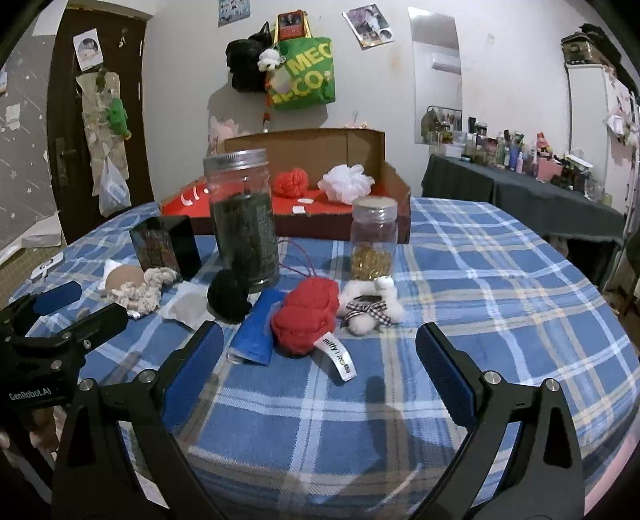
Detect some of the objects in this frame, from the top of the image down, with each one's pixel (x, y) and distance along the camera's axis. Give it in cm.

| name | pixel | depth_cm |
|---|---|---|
| green tote bag | [306, 79] | 93.6 |
| open red cardboard box | [316, 151] | 50.2 |
| red yarn ball | [294, 183] | 47.7 |
| small jar with lid | [240, 201] | 18.8 |
| small jar with lid | [374, 229] | 20.8 |
| black box | [165, 241] | 21.8 |
| black pom-pom | [227, 296] | 18.8 |
| beige scrunchie | [142, 299] | 19.2 |
| red plush toy | [309, 312] | 16.4 |

